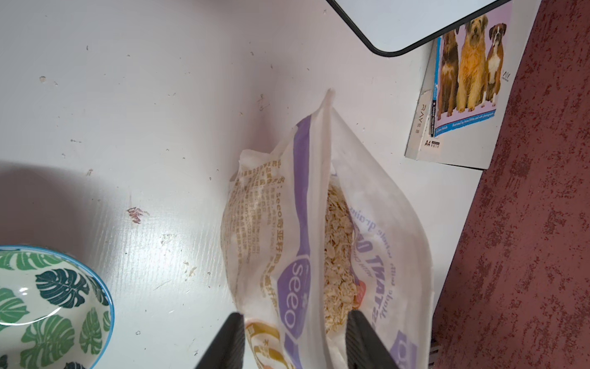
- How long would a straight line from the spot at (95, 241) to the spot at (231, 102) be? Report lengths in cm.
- Straight line: 16.4 cm.
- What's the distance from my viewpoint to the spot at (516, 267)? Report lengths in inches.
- It's roughly 21.1 in from the lens.
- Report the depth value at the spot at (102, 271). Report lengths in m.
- Maybe 0.252 m.
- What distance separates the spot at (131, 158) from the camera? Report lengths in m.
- Its depth is about 0.238 m.
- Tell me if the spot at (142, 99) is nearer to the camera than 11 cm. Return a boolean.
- False
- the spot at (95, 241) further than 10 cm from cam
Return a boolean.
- True
